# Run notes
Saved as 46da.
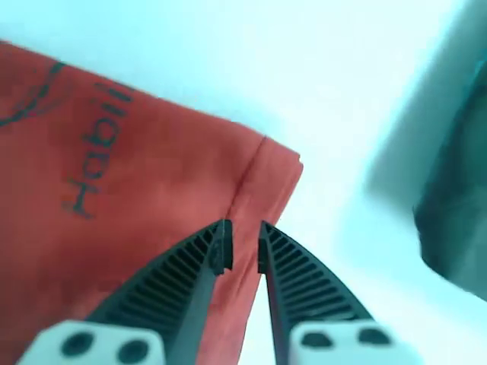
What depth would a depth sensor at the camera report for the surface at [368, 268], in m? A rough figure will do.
0.19 metres.
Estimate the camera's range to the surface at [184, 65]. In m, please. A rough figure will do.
0.17 metres.
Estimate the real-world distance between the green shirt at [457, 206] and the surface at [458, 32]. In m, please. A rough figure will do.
0.10 metres.
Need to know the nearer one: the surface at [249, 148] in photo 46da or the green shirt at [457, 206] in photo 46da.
The green shirt at [457, 206] in photo 46da.
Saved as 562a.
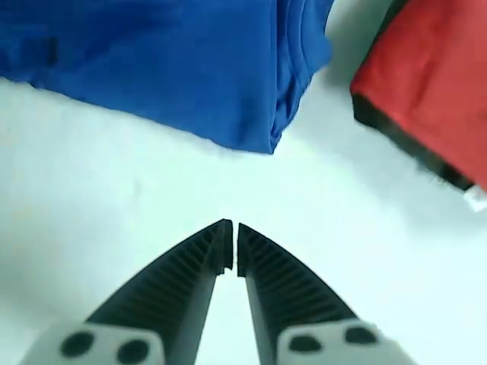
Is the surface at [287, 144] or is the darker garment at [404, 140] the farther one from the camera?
The surface at [287, 144].
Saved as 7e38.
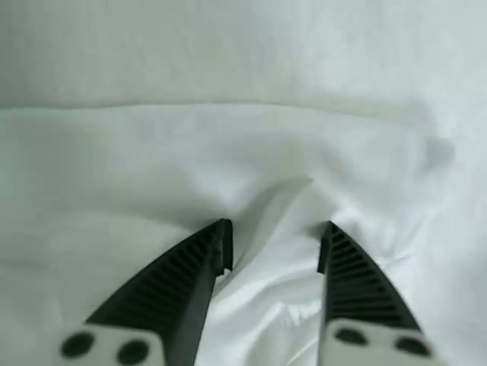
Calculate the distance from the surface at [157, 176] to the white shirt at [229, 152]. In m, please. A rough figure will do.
0.03 metres.
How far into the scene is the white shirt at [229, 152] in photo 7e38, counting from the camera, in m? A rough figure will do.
0.11 metres.
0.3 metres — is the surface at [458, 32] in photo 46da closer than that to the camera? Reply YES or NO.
YES.
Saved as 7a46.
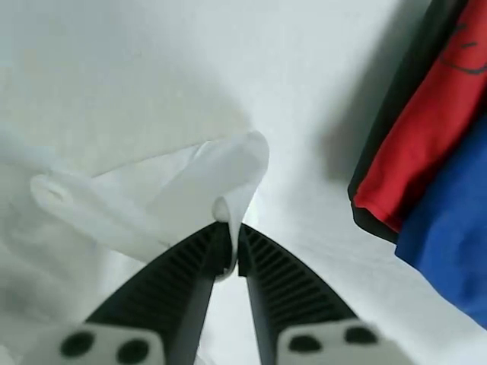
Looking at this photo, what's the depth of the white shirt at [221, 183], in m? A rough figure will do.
0.22 metres.
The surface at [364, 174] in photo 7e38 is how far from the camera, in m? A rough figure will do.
0.12 metres.
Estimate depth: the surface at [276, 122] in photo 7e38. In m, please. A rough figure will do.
0.11 metres.
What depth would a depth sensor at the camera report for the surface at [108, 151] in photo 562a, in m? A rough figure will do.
0.21 metres.
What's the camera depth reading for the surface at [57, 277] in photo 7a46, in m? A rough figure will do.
0.23 metres.
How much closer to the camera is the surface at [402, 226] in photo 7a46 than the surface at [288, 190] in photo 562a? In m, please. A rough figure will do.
0.05 metres.
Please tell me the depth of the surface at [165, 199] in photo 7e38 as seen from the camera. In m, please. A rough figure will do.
0.12 metres.
